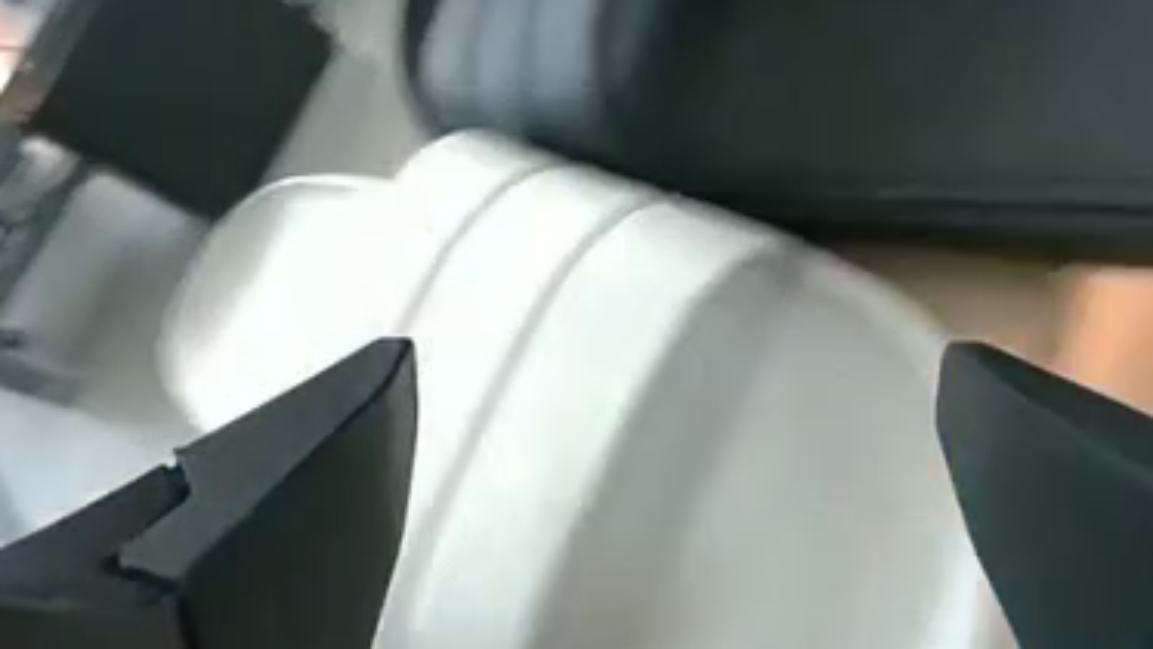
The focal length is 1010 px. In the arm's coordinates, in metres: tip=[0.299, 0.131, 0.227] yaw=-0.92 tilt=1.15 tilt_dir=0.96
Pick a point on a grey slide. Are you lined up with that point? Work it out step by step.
Grey slide: pixel (613, 418)
Where the gripper would land, going straight down: (879, 541)
Gap right in the picture ≈ -0.025 m
Gap up in the picture ≈ 0.014 m
Picture right, in the arm's axes = (cos(yaw), sin(yaw)) = (cos(-0.92), sin(-0.92)) = (0.606, -0.796)
Picture up, in the arm's axes = (-sin(yaw), cos(yaw)) = (0.796, 0.606)
Move = gap right × picture right + gap up × picture up = -0.025 × (0.606, -0.796) + 0.014 × (0.796, 0.606) = (-0.004, 0.028) m
Goal = tip + move = (0.299, 0.131) + (-0.004, 0.028) = (0.295, 0.159) m
Length of the move = √((-0.004)² + 0.028²) = 0.028 m
Lined up (within 0.02 m)? 0.028 ≥ 0.02, so no
